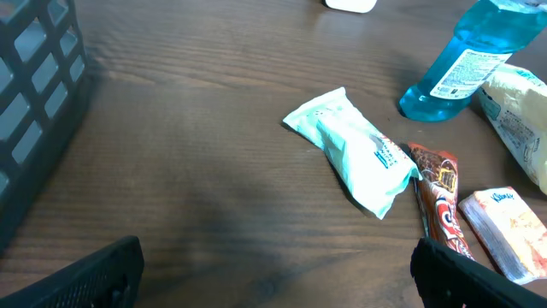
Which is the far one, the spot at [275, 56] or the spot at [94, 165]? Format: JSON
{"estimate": "spot at [275, 56]"}
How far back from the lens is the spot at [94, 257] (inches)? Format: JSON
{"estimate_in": 3.0}
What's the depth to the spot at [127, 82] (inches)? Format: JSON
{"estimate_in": 10.6}
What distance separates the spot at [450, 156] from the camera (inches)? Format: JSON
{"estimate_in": 10.4}
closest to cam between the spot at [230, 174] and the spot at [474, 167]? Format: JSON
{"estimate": "spot at [230, 174]"}
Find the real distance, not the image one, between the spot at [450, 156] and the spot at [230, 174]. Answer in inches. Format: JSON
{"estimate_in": 8.2}
